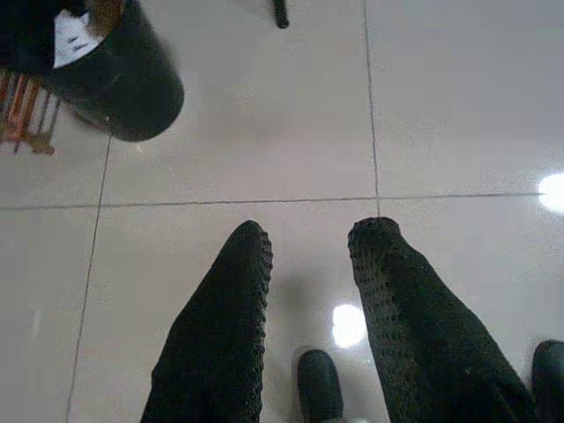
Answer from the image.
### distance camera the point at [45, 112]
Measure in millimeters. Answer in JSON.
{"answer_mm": 793}

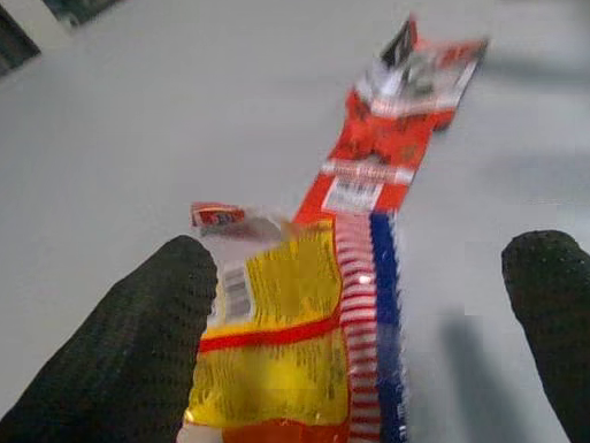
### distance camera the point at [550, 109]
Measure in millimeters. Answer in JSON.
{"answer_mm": 224}

